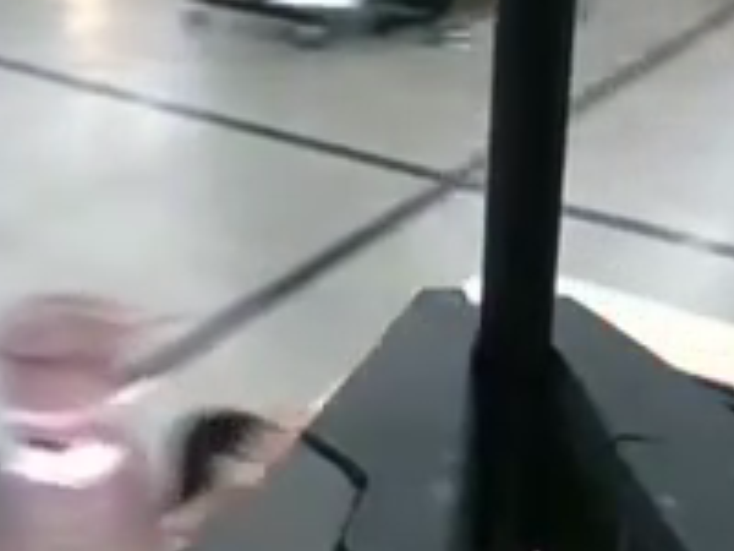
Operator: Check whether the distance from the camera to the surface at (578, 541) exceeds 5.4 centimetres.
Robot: Yes
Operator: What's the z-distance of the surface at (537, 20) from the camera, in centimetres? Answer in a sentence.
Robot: The range from the camera to the surface at (537, 20) is 8.3 centimetres.
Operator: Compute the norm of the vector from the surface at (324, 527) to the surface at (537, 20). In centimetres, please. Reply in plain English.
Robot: Straight-line distance, the surface at (324, 527) to the surface at (537, 20): 3.9 centimetres.
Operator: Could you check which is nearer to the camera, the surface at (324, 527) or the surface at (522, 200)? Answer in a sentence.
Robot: The surface at (324, 527) and the surface at (522, 200) differ in depth, and the closer of them is the surface at (324, 527).
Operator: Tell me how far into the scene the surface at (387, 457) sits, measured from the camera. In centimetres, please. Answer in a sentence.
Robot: In camera coordinates, the surface at (387, 457) has a depth of 7.4 centimetres.
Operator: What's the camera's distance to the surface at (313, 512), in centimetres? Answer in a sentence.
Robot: From where the picture was taken, the surface at (313, 512) is about 6.8 centimetres away.
